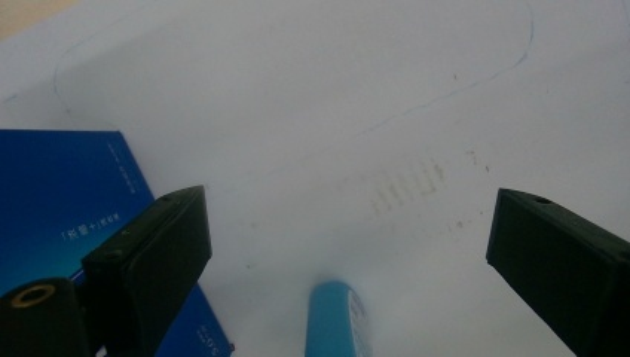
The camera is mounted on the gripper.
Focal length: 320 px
Let me know the depth of point (447, 164). (in millimeters) Just the number.
291
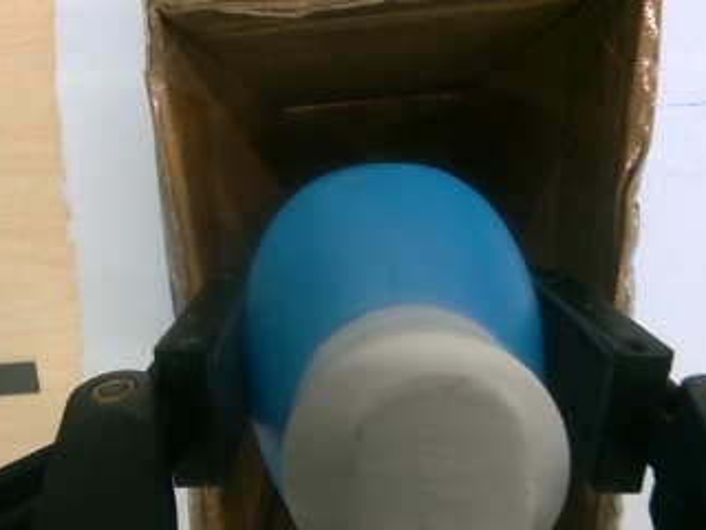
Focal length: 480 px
Let me know the depth of point (195, 87). (in millimeters) Just the number.
109
